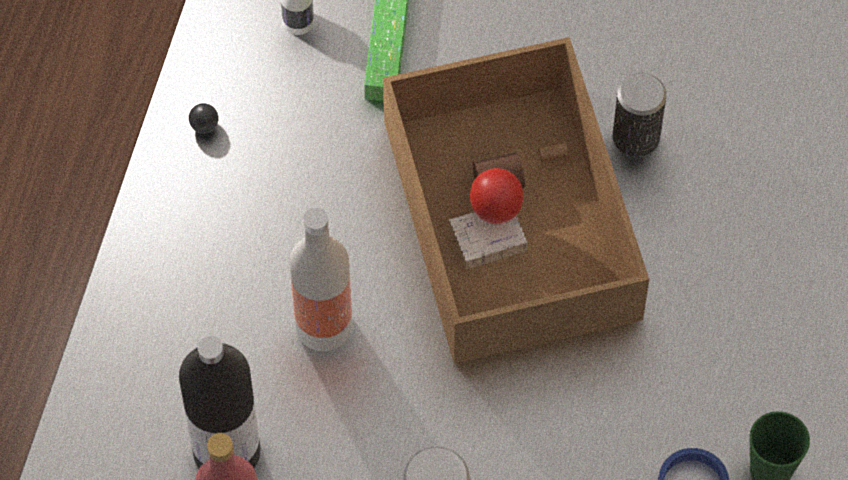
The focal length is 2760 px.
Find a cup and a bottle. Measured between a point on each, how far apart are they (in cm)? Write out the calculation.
Cup: at (777, 446), depth ≈ 355.8 cm
Bottle: at (219, 399), depth ≈ 334.9 cm
Offset in the image plane ≈ 70.8 cm
Depth offset = 355.8 - 334.9 = 20.9 cm
Distance = sqrt(offset in the image plane^2 + depth offset^2) = sqrt(70.8^2 + 20.9^2) = 73.8 cm
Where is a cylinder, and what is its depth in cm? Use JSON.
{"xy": [553, 152], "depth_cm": 376.4}
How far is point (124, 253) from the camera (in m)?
3.716
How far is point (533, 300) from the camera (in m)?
3.548
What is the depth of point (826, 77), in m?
3.844
